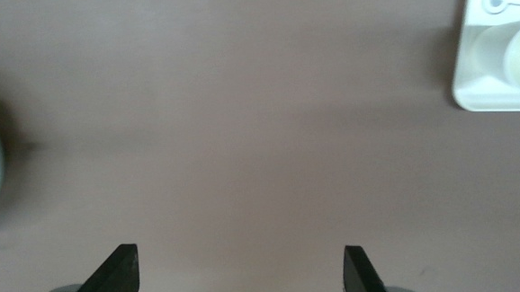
| the tray at (x=477, y=22) along-axis offset from the fingertips | 0.265 m. |
| gripper-frame vertical shift to the tray at (x=477, y=22) | Up: 0.172 m. |
| fingertip-to-tray at (x=477, y=22) lateral offset | Right: 0.266 m. |
